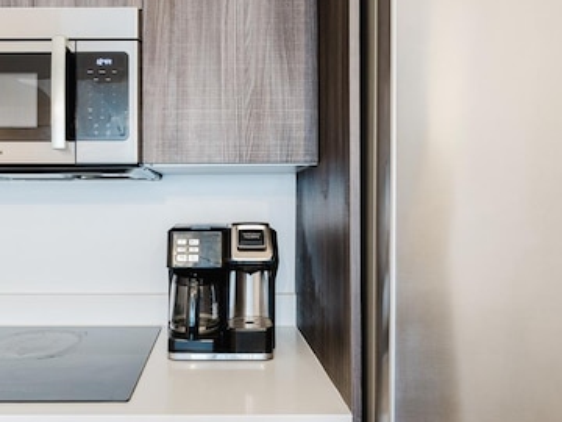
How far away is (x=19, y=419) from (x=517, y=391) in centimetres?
81

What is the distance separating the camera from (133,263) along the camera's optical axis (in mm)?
1598

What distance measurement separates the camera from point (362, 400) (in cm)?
101

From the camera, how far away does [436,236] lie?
36.5 inches

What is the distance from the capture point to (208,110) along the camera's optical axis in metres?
1.26

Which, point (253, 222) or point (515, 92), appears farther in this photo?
point (253, 222)

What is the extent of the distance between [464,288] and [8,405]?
2.60 ft

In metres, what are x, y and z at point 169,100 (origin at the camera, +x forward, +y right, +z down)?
(1.25, -0.25, -0.24)

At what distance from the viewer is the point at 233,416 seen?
0.96m

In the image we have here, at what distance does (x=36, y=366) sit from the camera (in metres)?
1.18

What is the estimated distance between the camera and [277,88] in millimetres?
1273

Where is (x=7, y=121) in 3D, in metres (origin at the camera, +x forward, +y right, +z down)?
(1.22, -0.61, -0.20)

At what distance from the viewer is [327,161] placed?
121cm

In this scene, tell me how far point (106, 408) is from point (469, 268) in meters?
0.64

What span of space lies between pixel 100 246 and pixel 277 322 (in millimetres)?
548

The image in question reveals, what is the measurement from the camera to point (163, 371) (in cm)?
119

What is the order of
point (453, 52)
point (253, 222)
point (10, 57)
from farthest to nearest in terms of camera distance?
point (253, 222) > point (10, 57) > point (453, 52)

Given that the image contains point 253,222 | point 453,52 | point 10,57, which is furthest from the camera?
point 253,222

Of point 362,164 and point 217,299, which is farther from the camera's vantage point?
point 217,299

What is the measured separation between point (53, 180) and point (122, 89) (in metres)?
0.48

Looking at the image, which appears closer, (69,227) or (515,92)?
(515,92)

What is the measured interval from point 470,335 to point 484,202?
0.21 m

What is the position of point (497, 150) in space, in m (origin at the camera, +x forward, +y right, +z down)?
(0.94, 0.34, -0.09)
